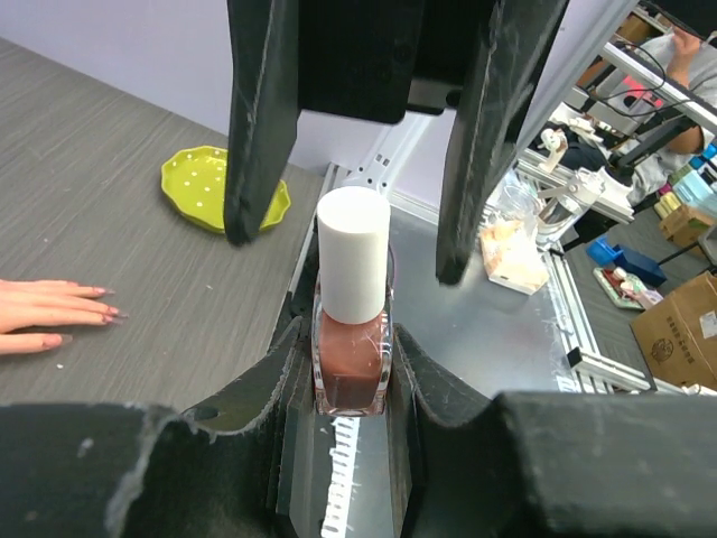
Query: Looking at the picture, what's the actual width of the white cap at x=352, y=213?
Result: Approx. 1.4 centimetres
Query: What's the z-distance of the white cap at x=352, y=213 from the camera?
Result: Approx. 8.5 centimetres
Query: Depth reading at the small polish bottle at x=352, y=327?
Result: Approx. 10.6 centimetres
